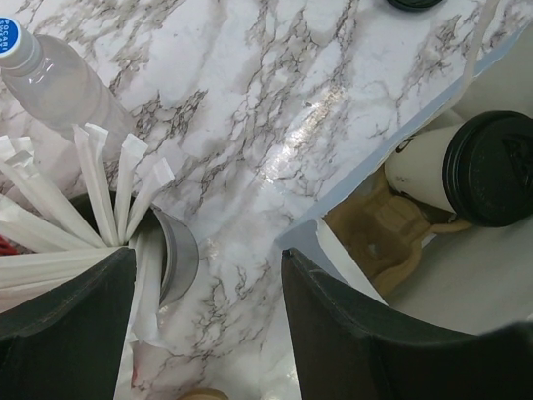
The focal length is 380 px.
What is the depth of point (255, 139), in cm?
43.7
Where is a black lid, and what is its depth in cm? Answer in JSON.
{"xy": [488, 158], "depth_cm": 27.9}
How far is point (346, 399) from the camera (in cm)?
7.3
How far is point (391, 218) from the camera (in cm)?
36.3
